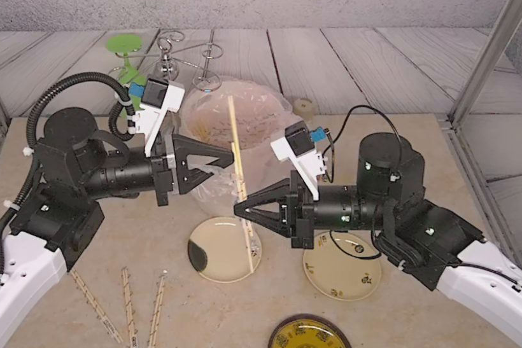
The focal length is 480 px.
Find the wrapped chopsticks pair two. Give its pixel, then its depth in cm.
(128, 310), 90.7 cm
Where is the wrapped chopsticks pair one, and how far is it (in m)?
(82, 284), 0.939 m
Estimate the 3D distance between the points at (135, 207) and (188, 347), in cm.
32.9
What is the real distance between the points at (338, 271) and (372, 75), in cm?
50.9
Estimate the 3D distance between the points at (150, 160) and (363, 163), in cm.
24.1
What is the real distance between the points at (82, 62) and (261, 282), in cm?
65.4
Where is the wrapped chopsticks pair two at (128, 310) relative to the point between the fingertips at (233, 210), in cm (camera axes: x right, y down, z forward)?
-18.1, 22.1, 27.3
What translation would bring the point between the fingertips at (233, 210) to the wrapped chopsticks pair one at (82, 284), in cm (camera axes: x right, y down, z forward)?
-27.6, 18.2, 30.5
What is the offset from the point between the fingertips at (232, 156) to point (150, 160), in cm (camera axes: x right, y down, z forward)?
-9.7, 0.4, -6.1
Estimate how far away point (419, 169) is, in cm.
52.7
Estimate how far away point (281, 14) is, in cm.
105.4
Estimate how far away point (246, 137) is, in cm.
96.6
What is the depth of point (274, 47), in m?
1.117
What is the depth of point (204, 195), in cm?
84.9
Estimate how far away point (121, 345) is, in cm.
86.5
